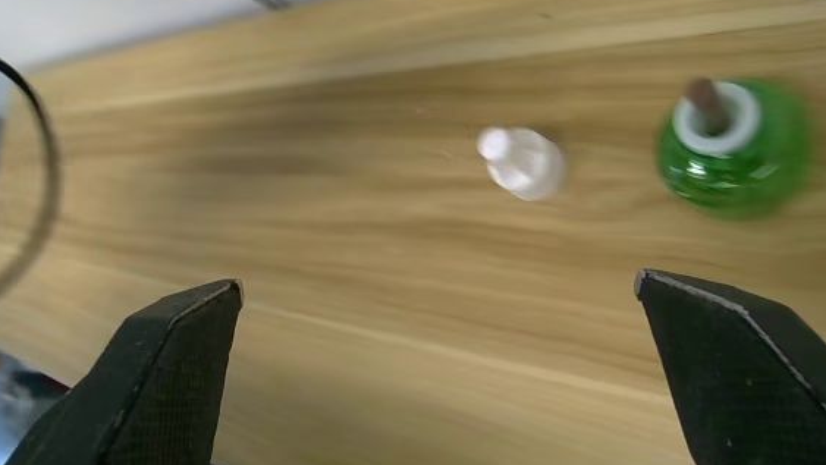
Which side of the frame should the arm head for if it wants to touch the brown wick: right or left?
right
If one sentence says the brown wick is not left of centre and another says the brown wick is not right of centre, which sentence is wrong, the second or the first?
the second
